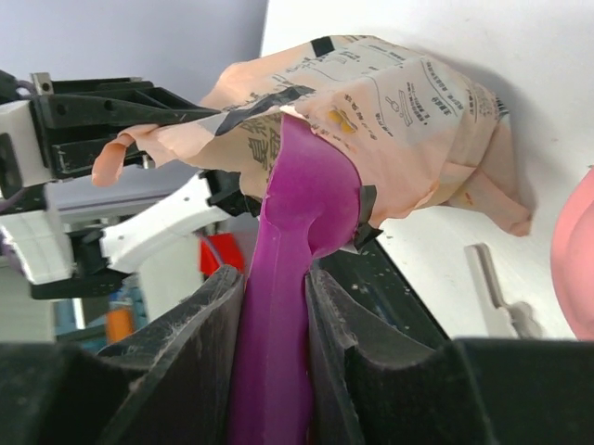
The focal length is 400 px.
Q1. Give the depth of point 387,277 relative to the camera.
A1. Around 48.7 cm.

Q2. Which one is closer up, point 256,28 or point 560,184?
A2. Point 560,184.

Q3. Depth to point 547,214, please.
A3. Around 30.2 cm.

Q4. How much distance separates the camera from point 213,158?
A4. Around 24.4 cm.

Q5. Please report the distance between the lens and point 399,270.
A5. Around 46.4 cm.

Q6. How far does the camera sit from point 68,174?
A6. Around 29.0 cm.

